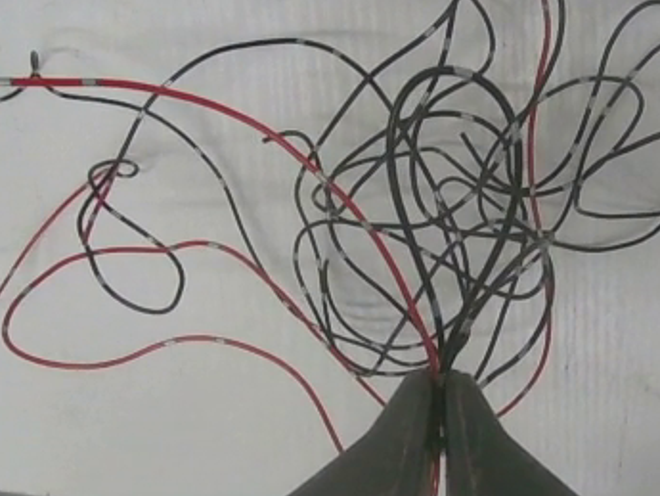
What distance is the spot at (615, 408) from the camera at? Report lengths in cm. 24.6 centimetres.
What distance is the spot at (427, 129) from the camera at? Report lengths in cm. 24.7 centimetres.
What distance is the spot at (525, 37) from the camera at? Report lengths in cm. 22.8 centimetres.
